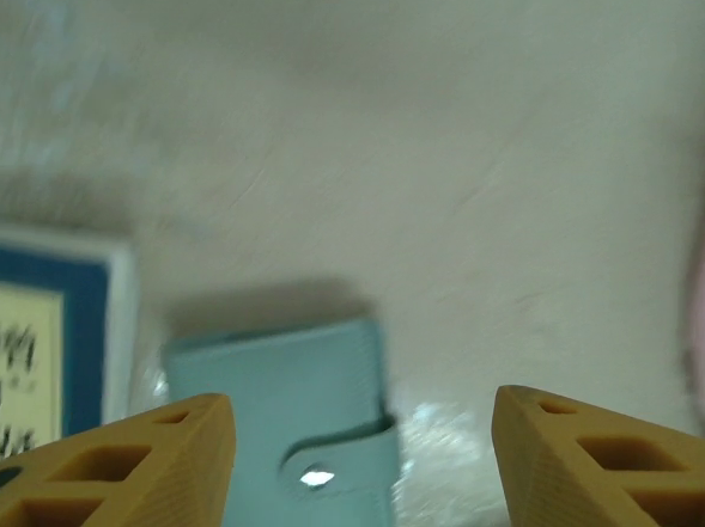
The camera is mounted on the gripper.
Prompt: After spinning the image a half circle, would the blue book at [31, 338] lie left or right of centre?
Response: right

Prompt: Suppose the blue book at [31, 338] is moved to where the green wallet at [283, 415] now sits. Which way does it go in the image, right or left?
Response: right

